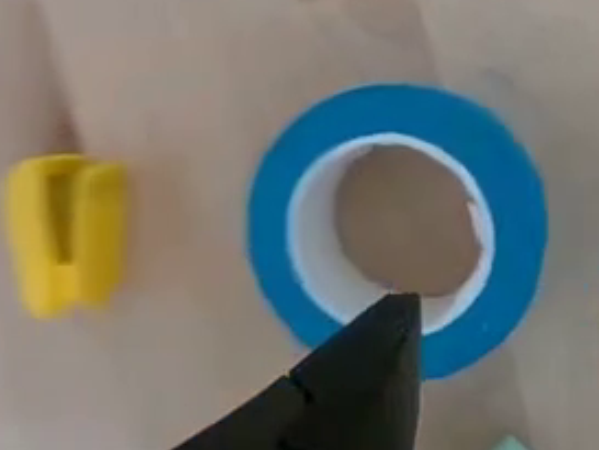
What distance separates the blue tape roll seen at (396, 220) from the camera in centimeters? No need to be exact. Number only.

17

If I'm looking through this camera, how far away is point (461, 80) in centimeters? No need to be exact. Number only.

16

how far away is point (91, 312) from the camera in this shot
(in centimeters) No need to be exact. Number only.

20

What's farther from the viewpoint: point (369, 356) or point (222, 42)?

point (222, 42)

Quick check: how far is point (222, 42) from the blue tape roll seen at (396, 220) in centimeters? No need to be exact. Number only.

6

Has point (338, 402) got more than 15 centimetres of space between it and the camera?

no

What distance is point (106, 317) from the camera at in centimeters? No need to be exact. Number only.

20

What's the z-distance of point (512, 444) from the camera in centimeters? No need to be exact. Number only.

16

